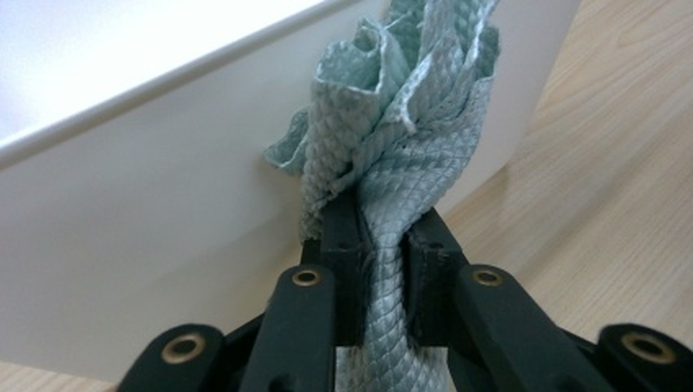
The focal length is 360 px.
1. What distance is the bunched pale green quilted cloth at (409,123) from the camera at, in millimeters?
82 mm
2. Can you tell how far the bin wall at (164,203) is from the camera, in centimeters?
8.3 cm
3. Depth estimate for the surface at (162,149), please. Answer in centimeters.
7.5 cm
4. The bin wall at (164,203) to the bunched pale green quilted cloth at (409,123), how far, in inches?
2.4 in
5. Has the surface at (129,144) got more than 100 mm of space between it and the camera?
no
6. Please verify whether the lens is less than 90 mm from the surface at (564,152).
no
